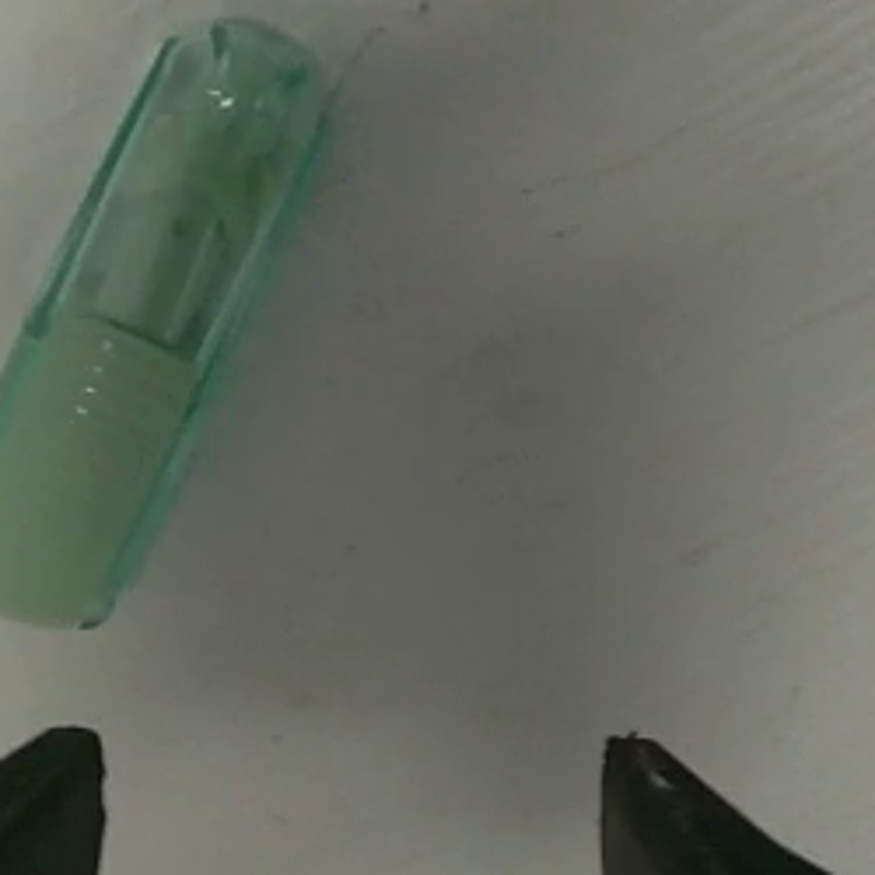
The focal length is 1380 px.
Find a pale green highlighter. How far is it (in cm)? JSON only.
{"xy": [127, 337], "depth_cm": 16.5}
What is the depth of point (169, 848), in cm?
23.6
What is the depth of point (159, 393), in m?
0.170
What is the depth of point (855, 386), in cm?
18.2
